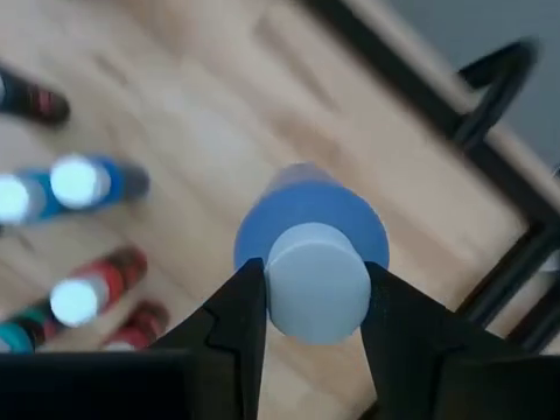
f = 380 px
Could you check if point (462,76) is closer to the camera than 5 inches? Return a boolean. false
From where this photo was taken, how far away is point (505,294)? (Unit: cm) 33 centimeters
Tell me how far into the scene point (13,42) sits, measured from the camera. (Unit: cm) 30 centimeters
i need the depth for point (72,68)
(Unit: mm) 304 millimeters
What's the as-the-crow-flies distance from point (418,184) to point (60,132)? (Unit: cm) 30 centimeters
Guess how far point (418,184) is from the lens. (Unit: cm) 33 centimeters
